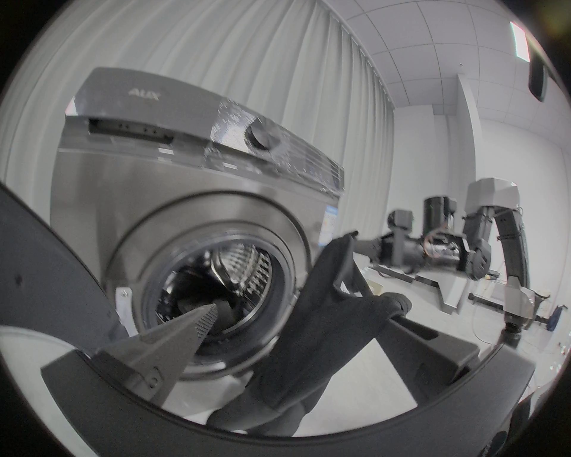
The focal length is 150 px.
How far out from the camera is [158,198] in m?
0.161

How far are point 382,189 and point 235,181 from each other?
87.50 inches

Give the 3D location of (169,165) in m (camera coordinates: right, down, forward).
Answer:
(-0.147, -0.079, 0.159)

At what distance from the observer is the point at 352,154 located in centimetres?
119.0

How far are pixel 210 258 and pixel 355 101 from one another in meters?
1.680

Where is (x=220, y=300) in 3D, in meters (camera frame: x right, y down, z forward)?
(-0.189, 0.211, 0.405)

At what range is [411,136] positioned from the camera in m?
1.846

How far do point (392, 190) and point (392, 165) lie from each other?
0.416 meters

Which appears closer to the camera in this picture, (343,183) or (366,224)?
(343,183)

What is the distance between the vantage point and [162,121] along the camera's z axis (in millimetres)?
131

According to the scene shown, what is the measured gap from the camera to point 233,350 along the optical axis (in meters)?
0.307

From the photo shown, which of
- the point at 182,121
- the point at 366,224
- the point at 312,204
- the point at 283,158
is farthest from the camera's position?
the point at 366,224

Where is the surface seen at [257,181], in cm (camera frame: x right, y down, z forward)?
(-4.7, -7.8, 24.8)

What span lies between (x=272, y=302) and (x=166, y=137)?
420 millimetres

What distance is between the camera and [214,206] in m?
0.223

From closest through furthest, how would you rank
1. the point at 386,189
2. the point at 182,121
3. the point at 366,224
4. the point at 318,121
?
1. the point at 182,121
2. the point at 318,121
3. the point at 366,224
4. the point at 386,189

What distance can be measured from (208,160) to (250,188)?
0.258 ft

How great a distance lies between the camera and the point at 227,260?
58.4 cm

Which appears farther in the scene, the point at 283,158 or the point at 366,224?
the point at 366,224

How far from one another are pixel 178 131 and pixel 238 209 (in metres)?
0.146

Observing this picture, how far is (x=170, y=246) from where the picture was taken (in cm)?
19.0

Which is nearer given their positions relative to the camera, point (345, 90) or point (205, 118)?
point (205, 118)

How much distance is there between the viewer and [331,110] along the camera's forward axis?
36.13 inches
